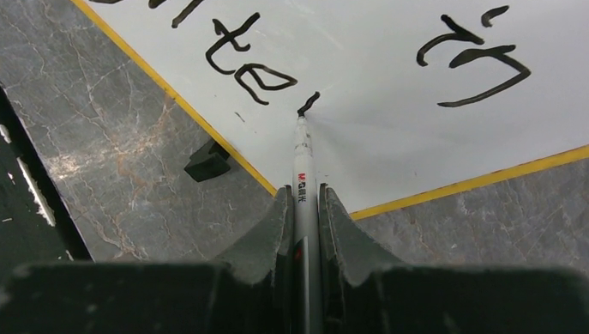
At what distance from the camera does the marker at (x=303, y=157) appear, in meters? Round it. Approximately 0.15 m
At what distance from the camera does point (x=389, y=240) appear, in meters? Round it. Approximately 0.30 m
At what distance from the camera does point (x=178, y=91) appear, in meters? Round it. Approximately 0.21 m
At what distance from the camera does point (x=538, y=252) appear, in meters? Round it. Approximately 0.35 m
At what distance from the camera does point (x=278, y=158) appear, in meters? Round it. Approximately 0.21 m
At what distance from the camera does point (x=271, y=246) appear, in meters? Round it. Approximately 0.09 m
